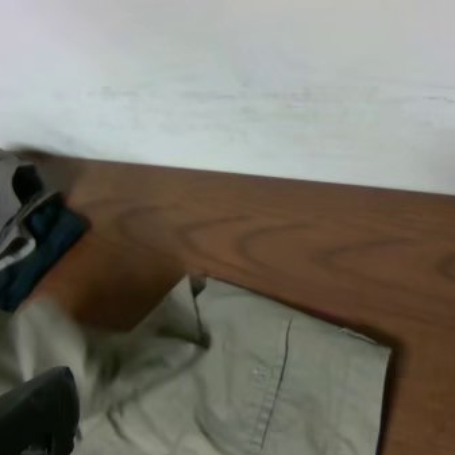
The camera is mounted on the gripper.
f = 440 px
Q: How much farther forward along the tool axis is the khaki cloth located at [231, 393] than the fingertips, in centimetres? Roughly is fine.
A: 28 cm.
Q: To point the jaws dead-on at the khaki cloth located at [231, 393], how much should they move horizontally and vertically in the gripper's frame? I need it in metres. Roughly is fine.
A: Left 0.06 m, then down 0.26 m.
